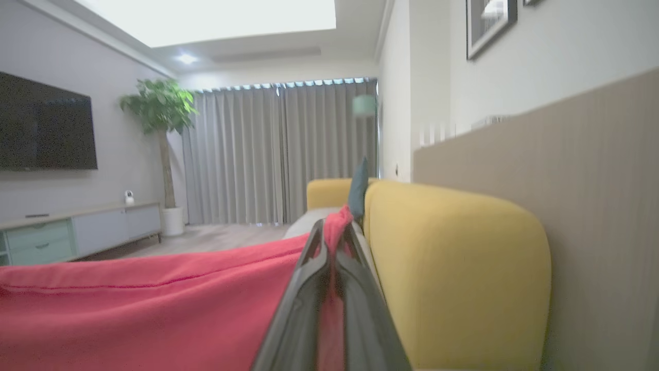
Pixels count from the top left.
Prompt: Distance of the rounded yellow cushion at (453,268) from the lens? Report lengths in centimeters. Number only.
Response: 53.1

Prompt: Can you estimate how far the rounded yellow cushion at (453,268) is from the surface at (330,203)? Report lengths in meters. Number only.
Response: 2.425

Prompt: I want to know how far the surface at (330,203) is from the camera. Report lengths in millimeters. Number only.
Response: 2937

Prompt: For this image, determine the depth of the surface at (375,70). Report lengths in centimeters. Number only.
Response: 355.8

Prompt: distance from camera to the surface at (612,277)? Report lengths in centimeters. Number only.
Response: 41.4

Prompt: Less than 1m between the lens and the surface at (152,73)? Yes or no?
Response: no

